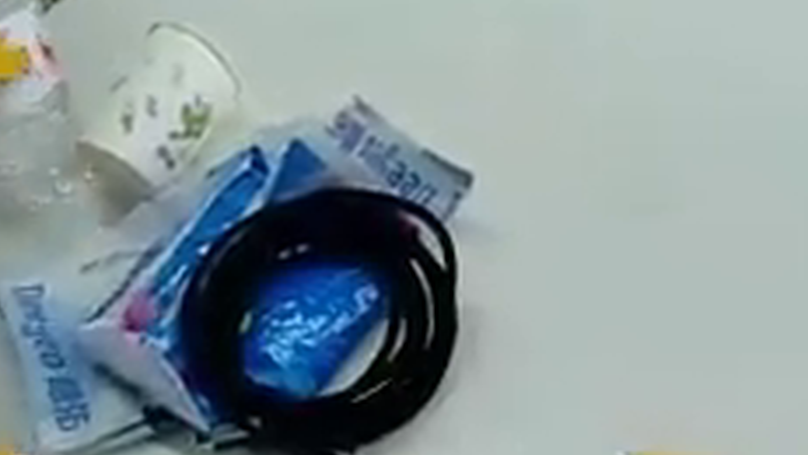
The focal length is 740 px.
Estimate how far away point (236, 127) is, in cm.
43.0
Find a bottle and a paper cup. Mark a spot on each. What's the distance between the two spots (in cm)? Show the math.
Bottle: pixel (22, 120), depth ≈ 37.8 cm
Paper cup: pixel (176, 96), depth ≈ 38.1 cm
Difference in the image plane ≈ 8.6 cm
Depth difference = 38.1 - 37.8 = 0.3 cm
Distance = √(difference in the image plane² + depth difference²) = √(8.6² + 0.3²) = 8.6 cm
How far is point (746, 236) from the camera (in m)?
0.26
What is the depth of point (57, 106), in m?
0.39
